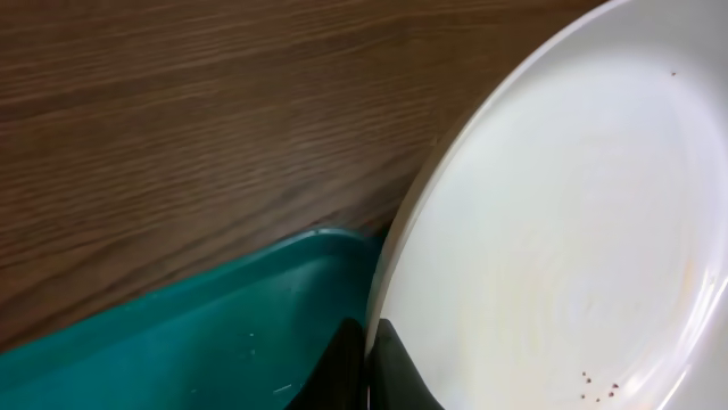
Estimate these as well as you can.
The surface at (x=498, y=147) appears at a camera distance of 10 cm.
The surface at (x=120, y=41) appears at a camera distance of 22 cm.
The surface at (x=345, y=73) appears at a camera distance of 25 cm.
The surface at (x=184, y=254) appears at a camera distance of 20 cm.
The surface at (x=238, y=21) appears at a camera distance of 25 cm.
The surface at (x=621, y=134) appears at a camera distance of 11 cm.
